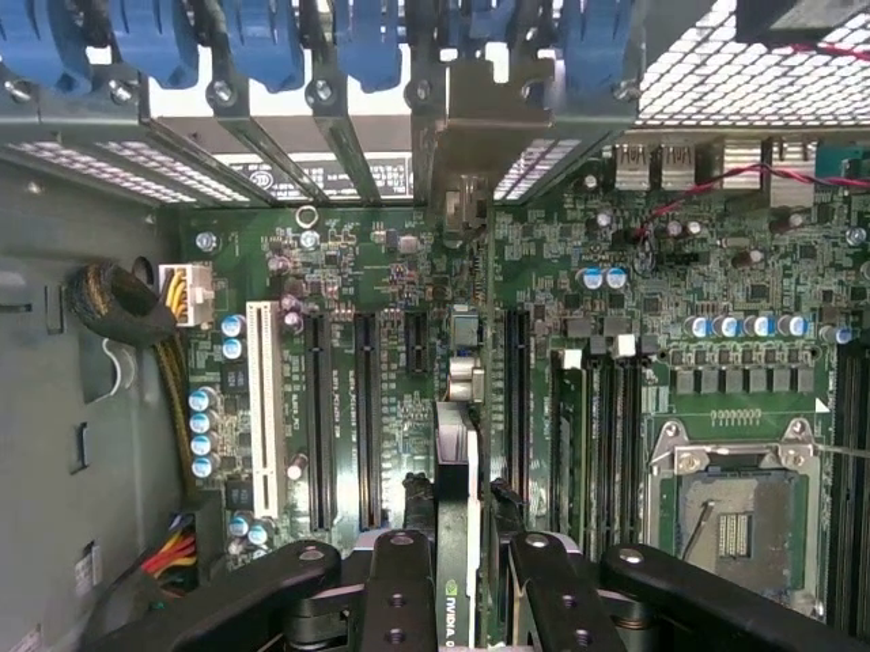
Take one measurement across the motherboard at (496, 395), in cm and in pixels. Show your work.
Actual size ≈ 27.4 cm
Endpoints: (192, 388), (836, 403)
Apparent size = √((836 - 192)² + (403 - 388)²) = 644 px
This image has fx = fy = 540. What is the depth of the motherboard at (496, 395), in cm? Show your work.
Depth = focal length · actual size / apparent size = 540 · 27.4 / 644 = 23.0 cm
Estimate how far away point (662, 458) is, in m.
0.228
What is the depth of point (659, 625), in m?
0.092
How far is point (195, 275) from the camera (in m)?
0.199
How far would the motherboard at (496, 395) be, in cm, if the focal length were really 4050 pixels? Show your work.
Depth = focal length · actual size / apparent size = 4050 · 27.4 / 644 = 172.3 cm
